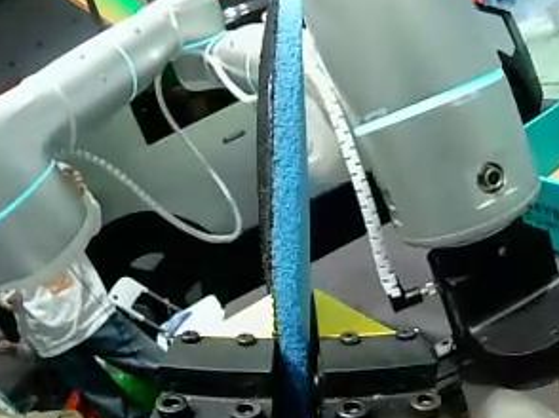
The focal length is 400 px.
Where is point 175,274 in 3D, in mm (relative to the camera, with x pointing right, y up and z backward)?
(-740, -482, -2814)

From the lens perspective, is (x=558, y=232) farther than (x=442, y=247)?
Yes

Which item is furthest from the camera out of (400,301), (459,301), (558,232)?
(558,232)

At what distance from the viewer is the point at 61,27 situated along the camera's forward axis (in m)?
5.620

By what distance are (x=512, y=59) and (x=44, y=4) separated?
694.6cm

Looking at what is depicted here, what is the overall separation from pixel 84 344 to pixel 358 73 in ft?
5.032

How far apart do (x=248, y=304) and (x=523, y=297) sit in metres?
0.847

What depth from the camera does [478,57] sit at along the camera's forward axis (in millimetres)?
176

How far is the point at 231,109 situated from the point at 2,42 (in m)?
5.697

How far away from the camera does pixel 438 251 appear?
0.751 ft

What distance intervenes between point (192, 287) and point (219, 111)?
1.270m

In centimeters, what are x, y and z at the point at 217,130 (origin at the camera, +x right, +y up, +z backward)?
(-41.7, 52.3, -264.5)

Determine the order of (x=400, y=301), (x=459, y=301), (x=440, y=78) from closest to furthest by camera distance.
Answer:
1. (x=440, y=78)
2. (x=459, y=301)
3. (x=400, y=301)

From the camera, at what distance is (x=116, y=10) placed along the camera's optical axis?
603.7 centimetres

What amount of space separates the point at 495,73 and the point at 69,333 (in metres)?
1.532

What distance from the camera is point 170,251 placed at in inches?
109.54

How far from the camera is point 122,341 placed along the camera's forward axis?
1.407m

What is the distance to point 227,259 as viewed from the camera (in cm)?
279.3

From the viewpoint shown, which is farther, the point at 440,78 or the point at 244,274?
the point at 244,274

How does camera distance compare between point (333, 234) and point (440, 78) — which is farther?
point (333, 234)

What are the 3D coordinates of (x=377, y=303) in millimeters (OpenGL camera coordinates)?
(180, -180, -728)

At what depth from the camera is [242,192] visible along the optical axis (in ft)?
9.111

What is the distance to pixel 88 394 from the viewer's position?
1410 mm
